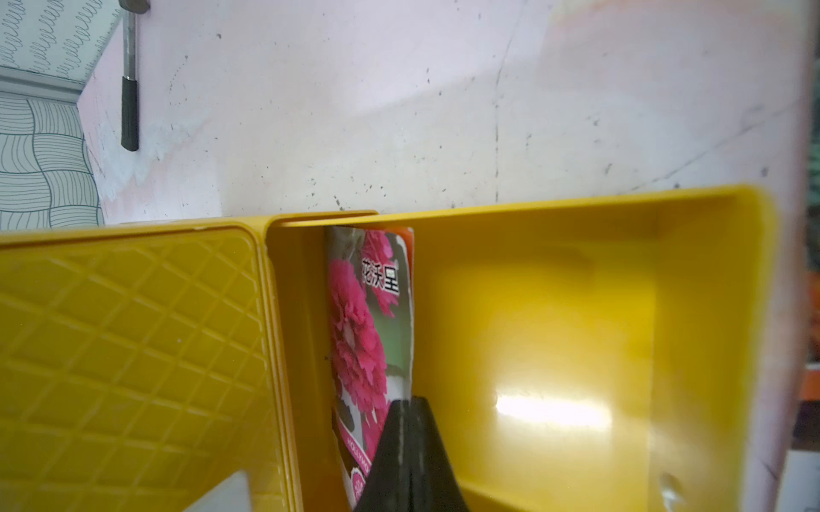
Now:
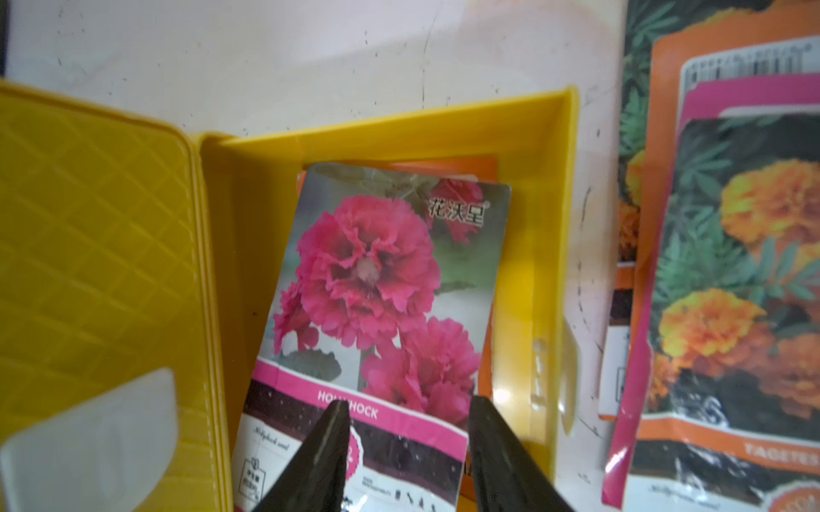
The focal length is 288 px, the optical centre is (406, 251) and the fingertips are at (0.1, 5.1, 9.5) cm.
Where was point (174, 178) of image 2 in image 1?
[242, 273]
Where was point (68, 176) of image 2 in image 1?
[147, 302]
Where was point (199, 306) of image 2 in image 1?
[270, 392]
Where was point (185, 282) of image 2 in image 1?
[257, 373]
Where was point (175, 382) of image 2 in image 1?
[249, 482]
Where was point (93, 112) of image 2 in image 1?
[165, 231]
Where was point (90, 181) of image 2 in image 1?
[167, 302]
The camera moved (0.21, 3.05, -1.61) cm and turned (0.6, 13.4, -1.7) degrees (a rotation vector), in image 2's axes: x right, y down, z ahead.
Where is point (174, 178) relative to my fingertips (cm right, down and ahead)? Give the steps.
Same point in image 1: (242, 273)
Lens distortion: small
Without the rotation = (242, 273) rotated by (-0.6, -13.4, 1.7) degrees = (136, 274)
Parallax in y = 274 − 178 = 96 px
Pixels from centre = 274 − 251 = 23 px
Depth = (focal length × move down − pixels from centre × move ahead) / parallax = (288 × 3.05 − 23 × (-1.61)) / 96 = (878.4 − (-37.03)) / 96 = 915.43 / 96 = 9.5 cm
Right of the camera = (x − centre x) × depth / focal length = (174 − 406) × 9.5 / 288 = -7.7 cm
Down from the camera = (y − centre y) × depth / focal length = (178 − 251) × 9.5 / 288 = -2.4 cm
Offset = (right, down, depth) − fingertips = (-7.7, -2.4, 9.5) − (0.1, 5.1, 9.5) = (-7.8, -7.5, 0.0) cm
Between the fingers? no
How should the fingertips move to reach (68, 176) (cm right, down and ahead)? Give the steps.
Same point in image 1: (147, 302)
Lens distortion: small
Without the rotation = (147, 302) rotated by (-0.6, -13.4, 1.7) degrees = (-14, 310)
Parallax in y = 310 − 176 = 134 px
Pixels from centre = 310 − 251 = 59 px
Depth = (focal length × move down − pixels from centre × move ahead) / parallax = (288 × 3.05 − 59 × (-1.61)) / 134 = (878.4 − (-94.99)) / 134 = 973.39 / 134 = 7.3 cm
Right of the camera = (x − centre x) × depth / focal length = (68 − 406) × 7.3 / 288 = -8.6 cm
Down from the camera = (y − centre y) × depth / focal length = (176 − 251) × 7.3 / 288 = -1.9 cm
Offset = (right, down, depth) − fingertips = (-8.6, -1.9, 7.3) − (0.1, 5.1, 9.5) = (-8.7, -7.0, -2.2) cm
Between the fingers? no
